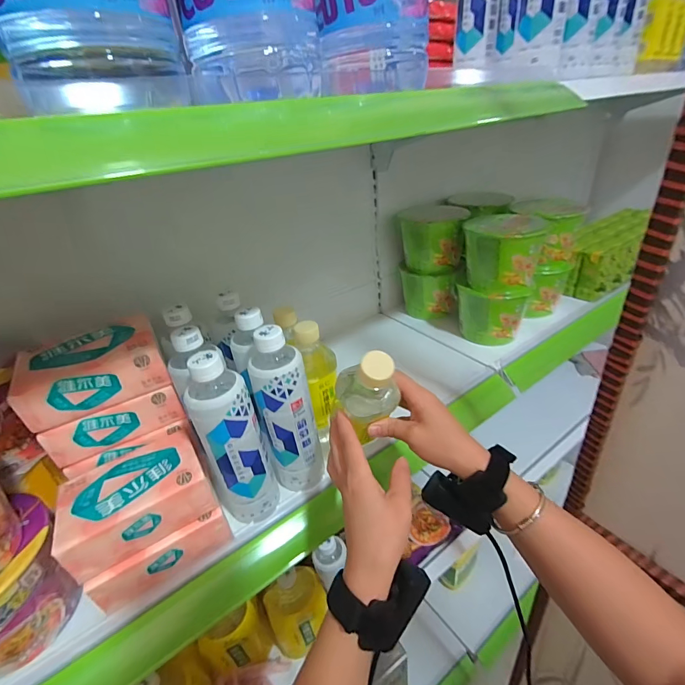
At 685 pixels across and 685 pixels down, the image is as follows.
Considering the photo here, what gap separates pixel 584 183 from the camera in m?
1.237

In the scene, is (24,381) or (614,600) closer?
(614,600)

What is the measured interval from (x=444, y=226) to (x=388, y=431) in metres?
0.436

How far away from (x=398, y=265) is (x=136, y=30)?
0.620 metres

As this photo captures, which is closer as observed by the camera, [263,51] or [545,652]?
[263,51]

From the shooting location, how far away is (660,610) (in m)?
0.288

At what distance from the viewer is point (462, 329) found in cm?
72.3

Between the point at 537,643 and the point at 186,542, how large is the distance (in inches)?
30.08

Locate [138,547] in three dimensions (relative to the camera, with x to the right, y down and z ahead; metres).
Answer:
(-0.198, 0.199, 0.362)

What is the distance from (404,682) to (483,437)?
0.668m

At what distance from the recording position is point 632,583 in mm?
299

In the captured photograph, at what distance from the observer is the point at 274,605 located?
0.593 m

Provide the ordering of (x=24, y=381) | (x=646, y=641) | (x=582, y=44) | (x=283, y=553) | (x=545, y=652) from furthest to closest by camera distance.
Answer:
(x=545, y=652), (x=582, y=44), (x=283, y=553), (x=24, y=381), (x=646, y=641)

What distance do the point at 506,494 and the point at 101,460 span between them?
16.60 inches

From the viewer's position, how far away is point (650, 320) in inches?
13.51

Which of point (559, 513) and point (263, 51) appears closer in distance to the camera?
point (263, 51)

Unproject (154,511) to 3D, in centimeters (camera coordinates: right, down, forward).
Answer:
(-17.8, 16.1, 35.4)

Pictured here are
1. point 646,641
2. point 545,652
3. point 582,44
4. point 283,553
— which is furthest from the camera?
point 545,652

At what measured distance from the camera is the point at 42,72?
0.222m

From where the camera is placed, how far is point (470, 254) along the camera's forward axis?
25.22 inches

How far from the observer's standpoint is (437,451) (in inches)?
14.18

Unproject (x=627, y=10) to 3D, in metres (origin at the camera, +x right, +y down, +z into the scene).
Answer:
(0.429, -0.500, 0.561)

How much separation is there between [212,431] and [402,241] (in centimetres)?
54.8
